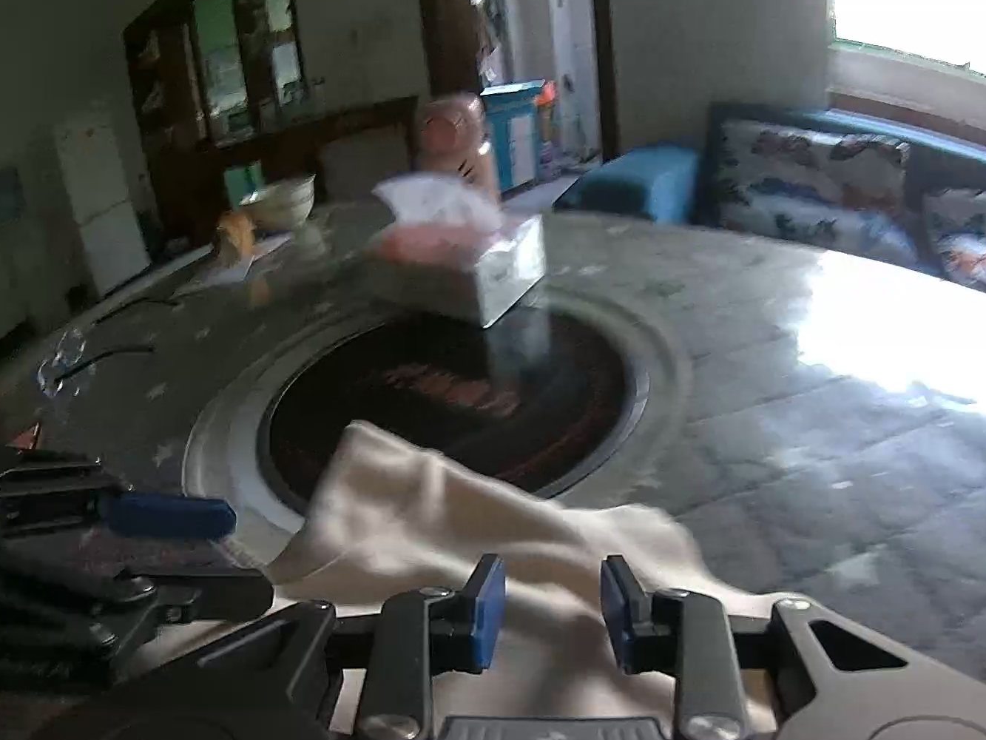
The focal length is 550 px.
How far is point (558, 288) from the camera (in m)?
0.427
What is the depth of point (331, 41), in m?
2.046
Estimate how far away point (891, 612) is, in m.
0.178
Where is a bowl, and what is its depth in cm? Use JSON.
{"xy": [277, 207], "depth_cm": 67.2}
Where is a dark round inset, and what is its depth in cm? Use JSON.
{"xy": [536, 398], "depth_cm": 31.5}
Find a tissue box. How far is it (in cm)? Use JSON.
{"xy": [467, 274], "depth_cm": 36.4}
